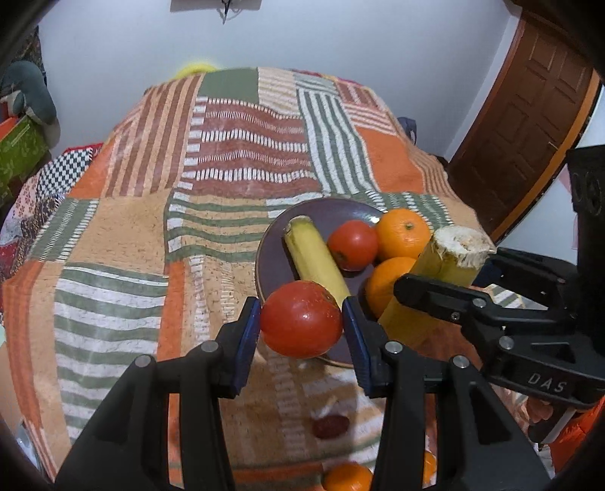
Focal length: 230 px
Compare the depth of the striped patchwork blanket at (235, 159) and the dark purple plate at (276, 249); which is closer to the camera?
The dark purple plate
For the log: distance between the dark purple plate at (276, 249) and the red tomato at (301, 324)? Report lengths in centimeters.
13 cm
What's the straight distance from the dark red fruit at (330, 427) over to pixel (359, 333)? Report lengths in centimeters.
10 cm
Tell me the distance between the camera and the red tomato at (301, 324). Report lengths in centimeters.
10 cm
